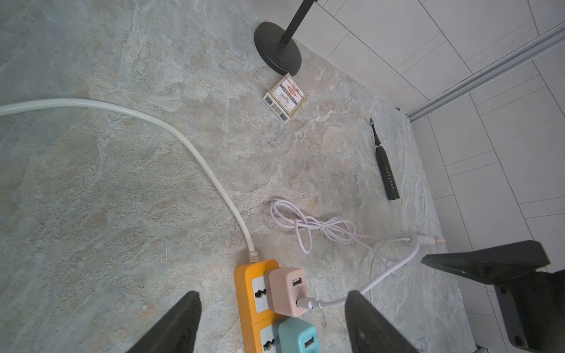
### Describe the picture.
A view from above of a grey marbled surface with an orange and white power strip holding pink and blue adapters, pale cables, a black toothbrush-like item, a small card and a round black base, with dark gripper parts at the edges.

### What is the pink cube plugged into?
The orange and white power strip.

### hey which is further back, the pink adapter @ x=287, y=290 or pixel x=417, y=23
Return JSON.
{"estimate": "pixel x=417, y=23"}

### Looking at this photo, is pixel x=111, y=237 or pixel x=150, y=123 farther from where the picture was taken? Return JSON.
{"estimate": "pixel x=150, y=123"}

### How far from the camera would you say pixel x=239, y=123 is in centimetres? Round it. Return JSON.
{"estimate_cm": 31}

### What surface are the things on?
They are on a grey, marbled stone-like surface.

